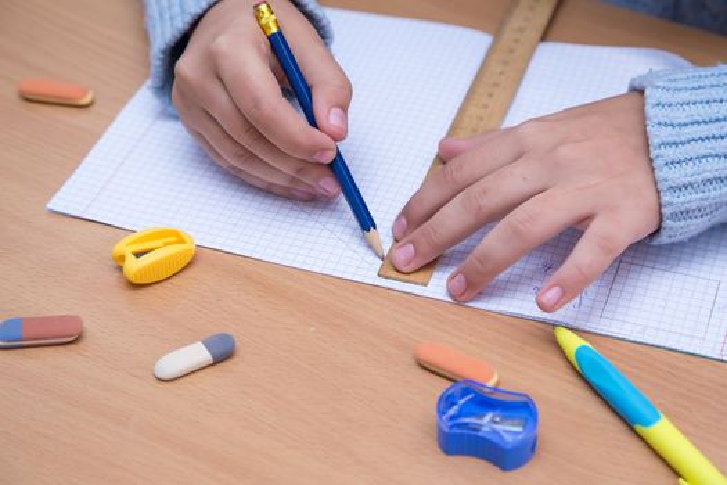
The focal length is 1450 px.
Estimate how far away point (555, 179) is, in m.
0.777
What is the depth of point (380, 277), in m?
0.784
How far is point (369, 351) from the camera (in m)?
0.745
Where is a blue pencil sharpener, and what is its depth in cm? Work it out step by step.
Pixel: (488, 424)
Opposite edges: (436, 406), (536, 441)
Size in the image = √((536 − 436)² + (441 − 406)²) = 106 px
Real size ≈ 5.1 cm
Distance = focal length × real size / size in the image = 1450 × 5.1 / 106 = 69.8 cm
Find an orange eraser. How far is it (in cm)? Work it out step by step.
Pixel: (454, 363)
Opposite edges: (416, 351), (497, 378)
Size in the image = √((497 − 416)² + (378 − 351)²) = 85 px
Real size ≈ 4.3 cm
Distance = focal length × real size / size in the image = 1450 × 4.3 / 85 = 73.4 cm
